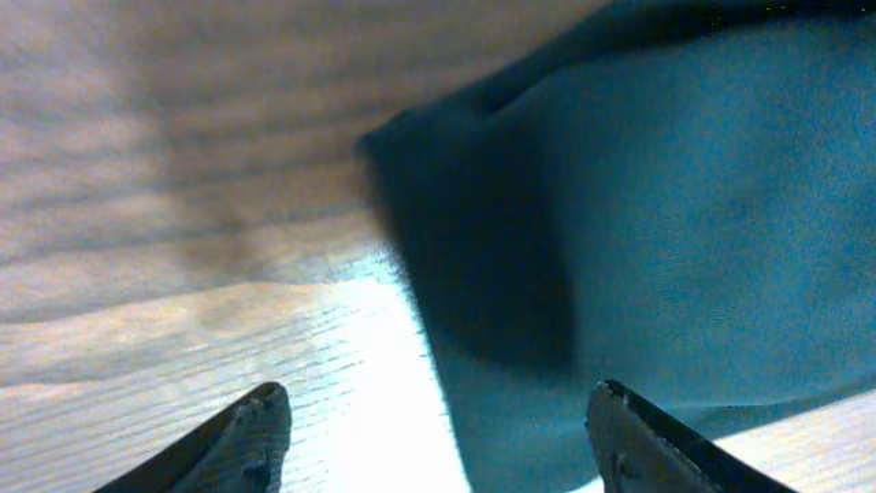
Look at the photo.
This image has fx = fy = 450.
### Along the approach direction, how far must the gripper still advance to reach the garment near (x=627, y=191)? Use a full sentence.
The forward offset of the garment near (x=627, y=191) from the gripper's fingertips along the approach axis is 0.057 m.

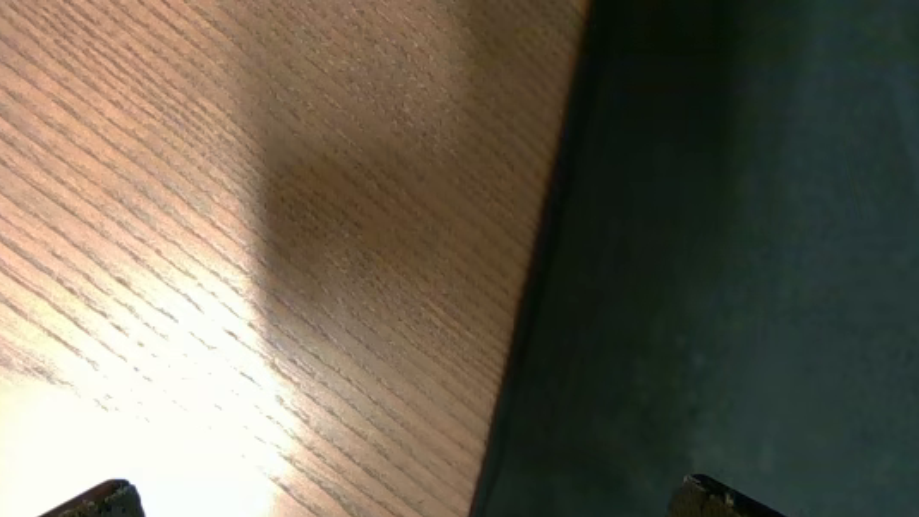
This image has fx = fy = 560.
### Along the approach direction, how far must the gripper still advance to reach the black cloth near (x=734, y=346)? Use a full sentence.
The forward offset of the black cloth near (x=734, y=346) from the gripper's fingertips along the approach axis is 0.102 m.

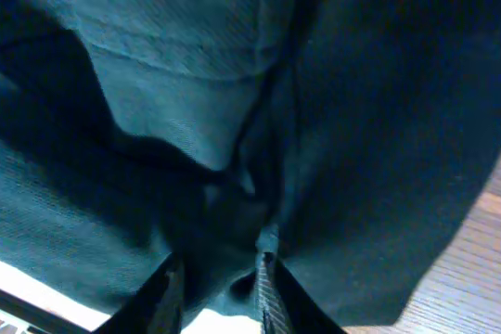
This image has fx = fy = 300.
### Along the approach direction, how far must the gripper still advance to reach the garment near (x=331, y=128)? Use a full sentence.
The forward offset of the garment near (x=331, y=128) from the gripper's fingertips along the approach axis is 0.017 m.

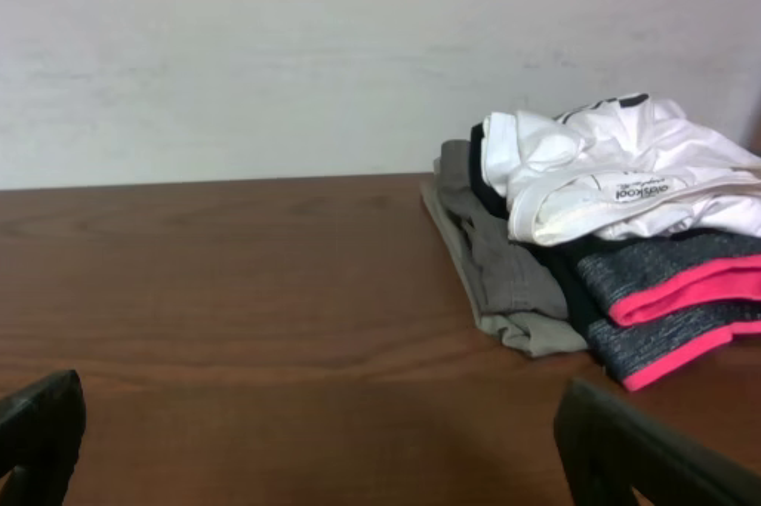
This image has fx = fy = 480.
### Along the approach direction, how far must the gripper still advance to reach the garment near (x=615, y=172)? Use a full sentence.
The forward offset of the garment near (x=615, y=172) from the gripper's fingertips along the approach axis is 0.281 m.

